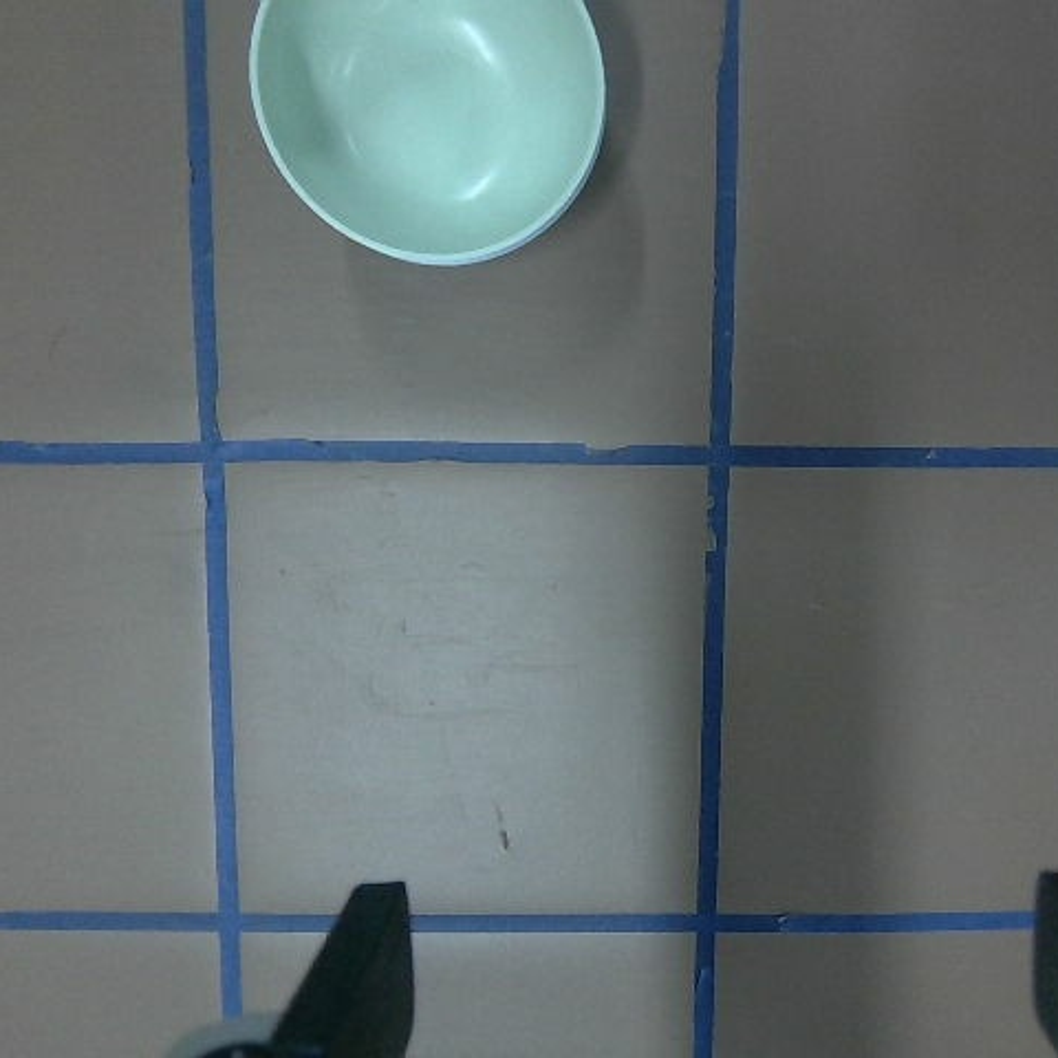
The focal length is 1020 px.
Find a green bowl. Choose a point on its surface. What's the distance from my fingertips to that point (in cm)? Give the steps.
Where the fingertips would meet: at (715, 899), depth ≈ 16.0 cm
Green bowl: at (428, 122), depth ≈ 45.9 cm
Forward = object depth - fingertip depth = 45.9 - 16.0 = 29.9 cm
Right of the fingertips ≈ -10.6 cm
Down from the fingertips ≈ -24.2 cm
Distance = sqrt(forward^2 + right^2 + down^2) = sqrt(29.9^2 + (-10.6)^2 + (-24.2)^2) = 39.9 cm
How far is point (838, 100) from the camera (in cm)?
47.2
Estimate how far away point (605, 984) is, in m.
0.526
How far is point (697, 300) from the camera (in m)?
0.483
